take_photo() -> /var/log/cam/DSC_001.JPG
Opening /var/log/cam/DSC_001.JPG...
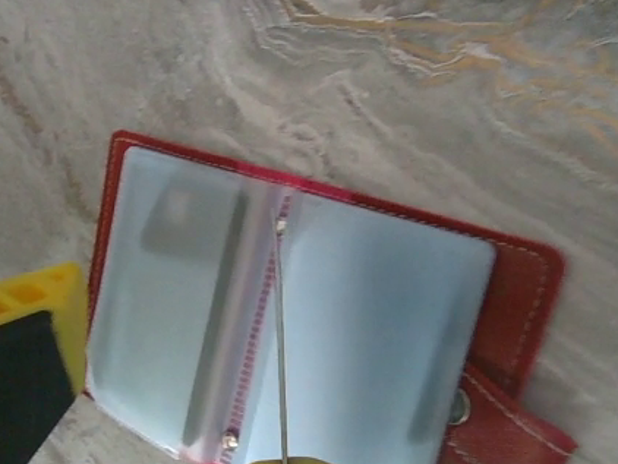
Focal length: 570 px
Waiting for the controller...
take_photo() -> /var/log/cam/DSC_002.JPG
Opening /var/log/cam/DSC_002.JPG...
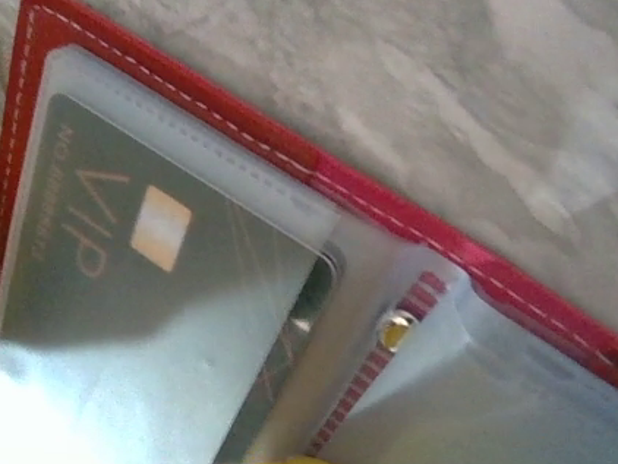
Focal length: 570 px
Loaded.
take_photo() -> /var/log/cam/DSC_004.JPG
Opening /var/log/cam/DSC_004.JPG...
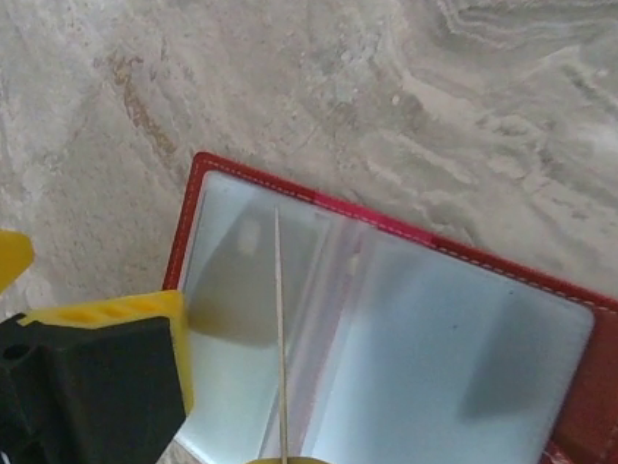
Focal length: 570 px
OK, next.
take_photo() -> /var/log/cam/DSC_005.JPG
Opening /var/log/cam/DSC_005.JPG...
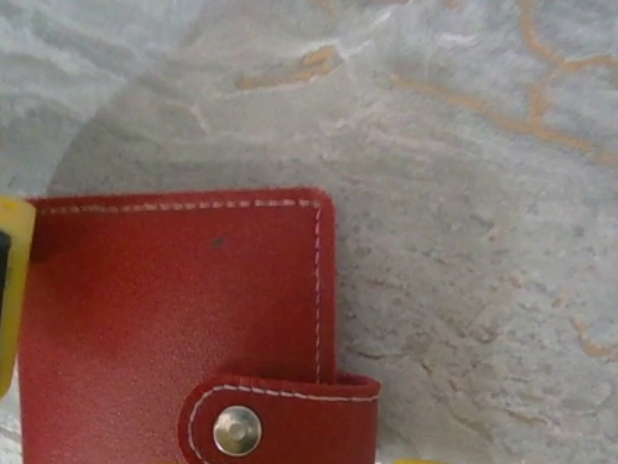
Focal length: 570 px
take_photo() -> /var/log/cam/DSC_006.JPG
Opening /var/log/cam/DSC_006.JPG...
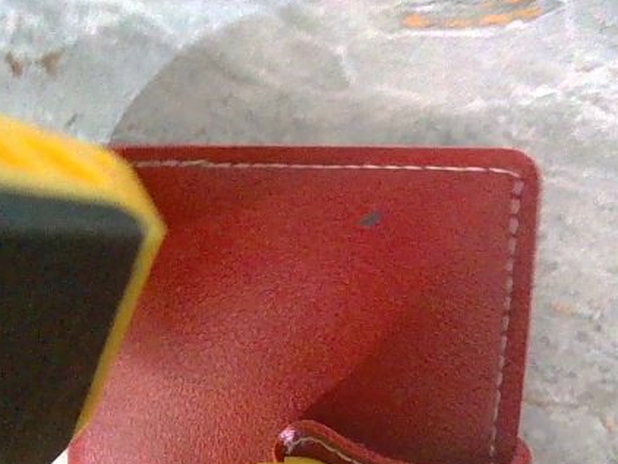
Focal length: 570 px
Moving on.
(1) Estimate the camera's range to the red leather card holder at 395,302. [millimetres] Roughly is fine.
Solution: 93 mm, roughly.
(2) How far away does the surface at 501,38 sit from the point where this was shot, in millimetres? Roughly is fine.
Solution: That's 96 mm.
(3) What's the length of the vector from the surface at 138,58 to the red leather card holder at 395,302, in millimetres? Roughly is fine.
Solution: About 64 mm.
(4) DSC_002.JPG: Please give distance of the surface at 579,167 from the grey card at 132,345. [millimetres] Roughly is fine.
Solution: Approximately 78 mm.
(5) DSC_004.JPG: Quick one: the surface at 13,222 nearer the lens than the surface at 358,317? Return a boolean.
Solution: false
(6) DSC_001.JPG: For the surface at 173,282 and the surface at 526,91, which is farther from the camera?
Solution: The surface at 173,282 is farther.
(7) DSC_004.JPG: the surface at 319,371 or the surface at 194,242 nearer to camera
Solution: The surface at 319,371, it seems.
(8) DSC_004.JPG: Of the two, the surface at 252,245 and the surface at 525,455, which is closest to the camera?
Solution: Should be the surface at 525,455.
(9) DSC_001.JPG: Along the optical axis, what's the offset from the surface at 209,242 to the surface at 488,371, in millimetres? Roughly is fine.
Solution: Just about -48 mm.
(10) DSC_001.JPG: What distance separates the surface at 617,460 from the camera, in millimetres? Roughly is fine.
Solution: 131 mm.
